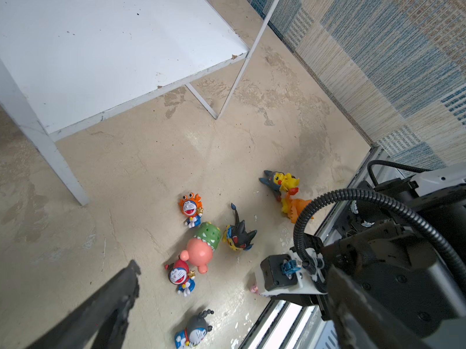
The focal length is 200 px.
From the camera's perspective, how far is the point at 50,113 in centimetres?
16.0

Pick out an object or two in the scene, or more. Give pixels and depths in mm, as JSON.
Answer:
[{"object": "pink-and-green figurine", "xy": [203, 247], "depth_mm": 289}]

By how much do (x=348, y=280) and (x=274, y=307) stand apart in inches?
12.26

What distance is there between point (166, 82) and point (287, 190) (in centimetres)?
28.4

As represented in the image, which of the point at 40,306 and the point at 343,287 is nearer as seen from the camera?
the point at 343,287

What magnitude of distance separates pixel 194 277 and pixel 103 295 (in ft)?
0.829

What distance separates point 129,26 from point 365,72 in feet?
2.232

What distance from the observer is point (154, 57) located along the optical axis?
226 millimetres

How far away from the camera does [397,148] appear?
2.128ft

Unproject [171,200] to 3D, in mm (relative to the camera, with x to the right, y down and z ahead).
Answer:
(-105, 40, 336)

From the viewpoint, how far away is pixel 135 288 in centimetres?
9.6

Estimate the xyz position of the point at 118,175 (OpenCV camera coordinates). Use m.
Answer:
(-0.185, 0.002, 0.318)

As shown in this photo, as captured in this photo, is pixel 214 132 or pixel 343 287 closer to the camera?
pixel 343 287

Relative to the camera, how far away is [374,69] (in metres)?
0.592

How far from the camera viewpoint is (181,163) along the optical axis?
0.368 m

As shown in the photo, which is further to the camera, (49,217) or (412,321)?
(49,217)

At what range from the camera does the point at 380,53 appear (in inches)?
22.27

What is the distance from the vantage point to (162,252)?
0.302m
